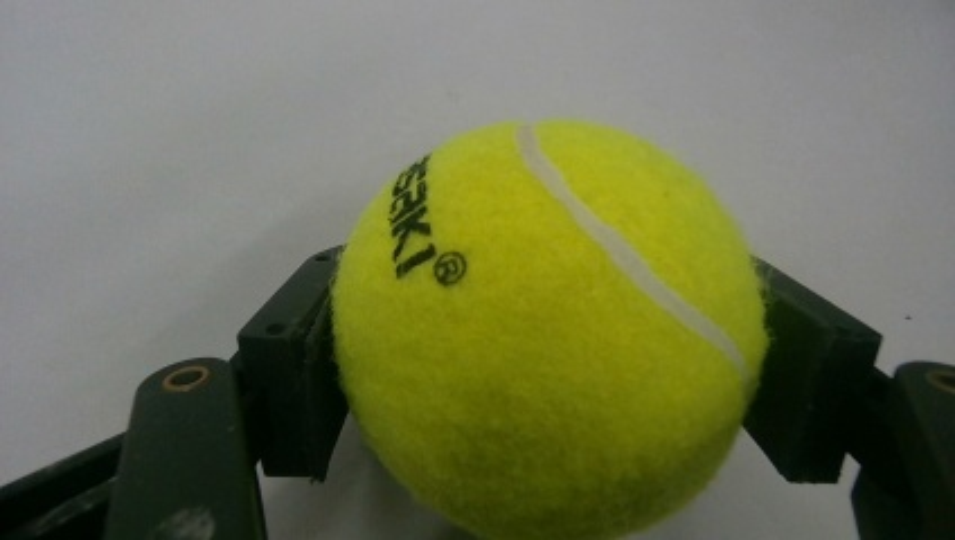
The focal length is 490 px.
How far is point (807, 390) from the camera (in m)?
0.070
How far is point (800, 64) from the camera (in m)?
0.164
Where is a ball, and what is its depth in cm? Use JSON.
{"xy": [548, 295], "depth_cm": 4.5}
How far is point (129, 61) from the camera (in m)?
0.128
